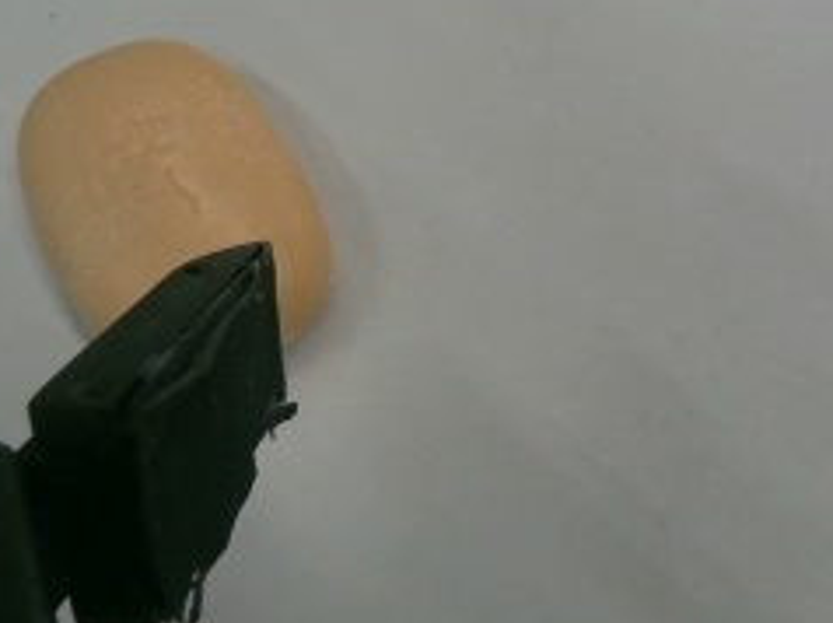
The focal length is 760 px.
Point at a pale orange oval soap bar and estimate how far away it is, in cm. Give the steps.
Position in the image: (162, 176)
Edges: (49, 258), (291, 157)
Apparent size = sqrt((291 - 49)**2 + (258 - 157)**2) = 262 px
Real size ~ 5.6 cm
Depth = focal length * real size / apparent size = 760 * 5.6 / 262 = 16.2 cm
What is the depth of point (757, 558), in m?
0.17
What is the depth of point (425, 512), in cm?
16.6
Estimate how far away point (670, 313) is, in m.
0.19
